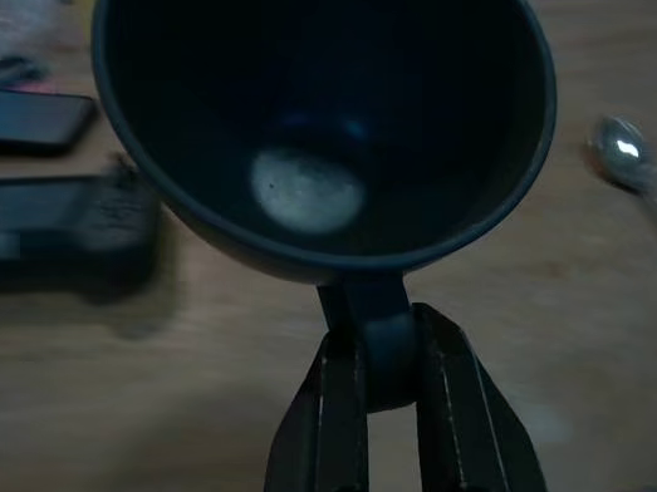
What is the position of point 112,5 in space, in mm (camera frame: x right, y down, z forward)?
(-36, -40, 88)

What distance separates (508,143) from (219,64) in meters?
0.07

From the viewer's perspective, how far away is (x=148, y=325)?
258mm

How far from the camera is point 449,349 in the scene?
86mm

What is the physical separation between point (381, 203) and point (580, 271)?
19.1 centimetres

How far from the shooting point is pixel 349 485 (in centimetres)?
6.6

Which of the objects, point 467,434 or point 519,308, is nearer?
point 467,434

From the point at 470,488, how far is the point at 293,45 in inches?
4.63

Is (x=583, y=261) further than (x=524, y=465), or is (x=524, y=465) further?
(x=583, y=261)

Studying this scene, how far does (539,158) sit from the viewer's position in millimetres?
91

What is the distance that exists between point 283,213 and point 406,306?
67 mm

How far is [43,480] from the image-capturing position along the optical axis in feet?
0.68

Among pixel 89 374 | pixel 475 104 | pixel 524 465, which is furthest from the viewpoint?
pixel 89 374

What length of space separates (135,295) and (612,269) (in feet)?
0.87

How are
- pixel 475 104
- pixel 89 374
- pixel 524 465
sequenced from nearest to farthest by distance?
pixel 524 465, pixel 475 104, pixel 89 374

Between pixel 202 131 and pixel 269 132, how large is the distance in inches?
0.99

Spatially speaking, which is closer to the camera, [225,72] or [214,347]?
[225,72]

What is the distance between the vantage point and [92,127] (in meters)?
0.40

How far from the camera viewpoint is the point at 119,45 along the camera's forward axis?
9.1 cm

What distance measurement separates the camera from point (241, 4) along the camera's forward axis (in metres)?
0.12

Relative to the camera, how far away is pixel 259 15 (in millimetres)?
130

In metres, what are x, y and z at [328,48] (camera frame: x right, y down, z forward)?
(0.000, -0.054, 0.142)

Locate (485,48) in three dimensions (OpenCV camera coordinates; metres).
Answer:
(0.035, -0.044, 0.114)
